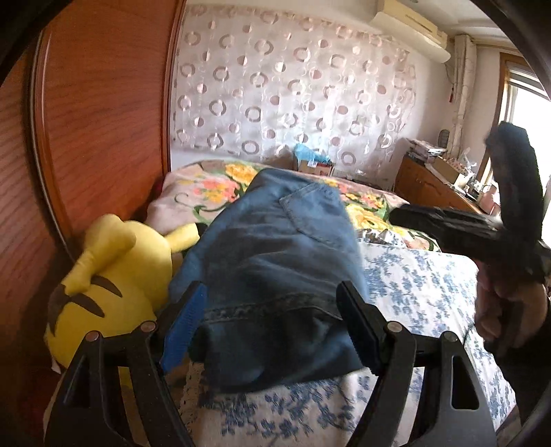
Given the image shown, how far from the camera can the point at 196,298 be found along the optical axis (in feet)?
0.314

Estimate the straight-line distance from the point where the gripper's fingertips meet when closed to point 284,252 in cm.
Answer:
4.3

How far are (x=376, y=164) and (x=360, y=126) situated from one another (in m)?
0.416

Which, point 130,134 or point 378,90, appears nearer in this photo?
point 130,134

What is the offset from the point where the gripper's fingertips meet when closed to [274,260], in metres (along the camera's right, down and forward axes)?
(0.003, -0.013, 0.032)

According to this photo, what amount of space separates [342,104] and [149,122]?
1555mm

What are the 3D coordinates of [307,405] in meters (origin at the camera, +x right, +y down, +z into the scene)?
(0.035, 0.166, 0.153)

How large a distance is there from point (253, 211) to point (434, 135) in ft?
8.121

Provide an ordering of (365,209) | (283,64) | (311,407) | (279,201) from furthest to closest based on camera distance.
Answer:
1. (283,64)
2. (365,209)
3. (279,201)
4. (311,407)

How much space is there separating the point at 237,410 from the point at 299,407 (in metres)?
0.058

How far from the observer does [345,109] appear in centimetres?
156.5

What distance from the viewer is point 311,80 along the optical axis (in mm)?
1420

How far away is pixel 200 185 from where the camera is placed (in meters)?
0.811

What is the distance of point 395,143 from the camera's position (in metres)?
1.720

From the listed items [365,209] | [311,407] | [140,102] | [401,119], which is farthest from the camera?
[401,119]

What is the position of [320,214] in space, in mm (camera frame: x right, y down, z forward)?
(57, -22, 244)

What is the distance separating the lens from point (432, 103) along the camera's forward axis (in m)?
1.418

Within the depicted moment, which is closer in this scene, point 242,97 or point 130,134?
point 130,134

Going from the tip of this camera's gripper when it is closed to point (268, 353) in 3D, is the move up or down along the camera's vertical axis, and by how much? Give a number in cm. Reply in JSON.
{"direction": "down", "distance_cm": 4.5}

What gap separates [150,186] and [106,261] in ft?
2.036

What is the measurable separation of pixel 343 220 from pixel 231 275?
0.157 m

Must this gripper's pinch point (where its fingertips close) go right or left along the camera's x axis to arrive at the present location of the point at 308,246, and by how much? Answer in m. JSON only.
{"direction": "right", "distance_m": 0.032}

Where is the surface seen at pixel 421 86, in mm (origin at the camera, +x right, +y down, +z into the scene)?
(1482, -1445, 1332)

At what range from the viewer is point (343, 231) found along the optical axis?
0.746 feet

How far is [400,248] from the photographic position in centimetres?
38.3

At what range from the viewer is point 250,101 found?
1.522 meters

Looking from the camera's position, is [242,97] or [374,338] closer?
[374,338]
